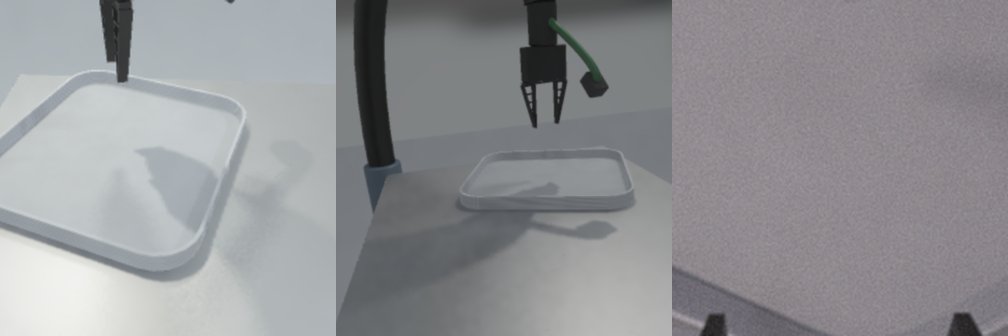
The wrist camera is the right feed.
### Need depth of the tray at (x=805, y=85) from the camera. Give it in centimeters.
23.0 centimeters

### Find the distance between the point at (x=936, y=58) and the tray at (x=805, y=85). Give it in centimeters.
4.7 centimeters

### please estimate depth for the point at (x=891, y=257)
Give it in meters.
0.299 meters

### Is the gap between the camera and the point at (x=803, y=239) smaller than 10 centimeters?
no

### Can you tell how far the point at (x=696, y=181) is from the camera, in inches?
10.1 inches

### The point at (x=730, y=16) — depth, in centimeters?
20.9 centimeters

